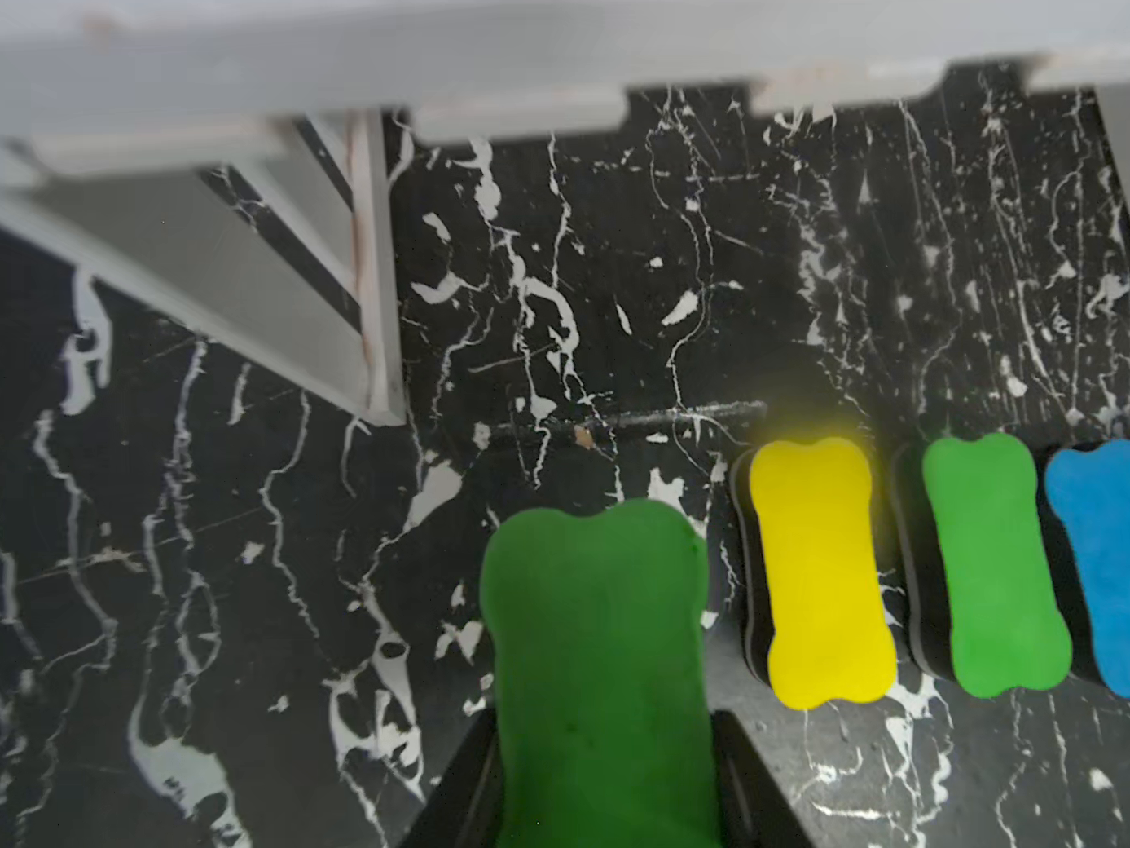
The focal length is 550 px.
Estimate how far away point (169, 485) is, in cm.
16.4
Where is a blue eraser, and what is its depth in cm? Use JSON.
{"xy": [1100, 486], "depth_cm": 17.2}
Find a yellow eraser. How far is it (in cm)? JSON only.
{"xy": [834, 652], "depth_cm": 15.7}
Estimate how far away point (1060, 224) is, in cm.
20.5
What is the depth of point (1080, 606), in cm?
16.7
